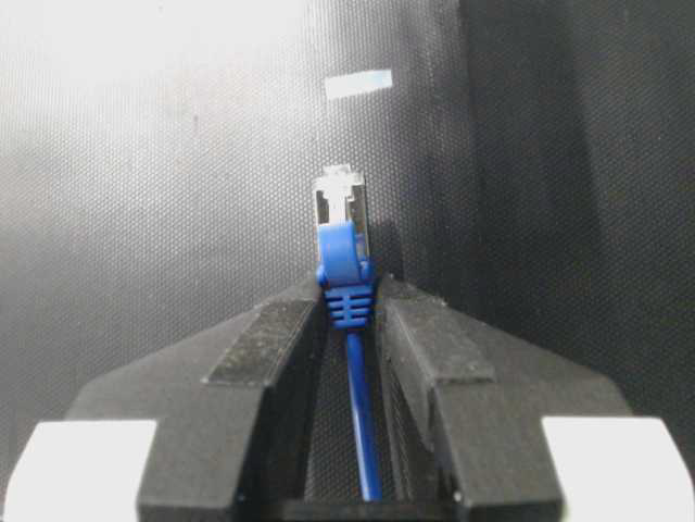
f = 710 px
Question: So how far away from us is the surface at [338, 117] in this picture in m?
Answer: approx. 0.179 m

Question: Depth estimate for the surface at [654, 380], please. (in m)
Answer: approx. 0.157 m

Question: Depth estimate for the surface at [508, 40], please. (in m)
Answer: approx. 0.176 m

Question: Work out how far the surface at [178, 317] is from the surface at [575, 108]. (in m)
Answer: approx. 0.110 m

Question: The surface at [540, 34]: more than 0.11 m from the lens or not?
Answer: yes

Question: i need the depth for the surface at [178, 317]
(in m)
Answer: approx. 0.176 m

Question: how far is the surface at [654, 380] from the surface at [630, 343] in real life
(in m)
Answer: approx. 0.009 m

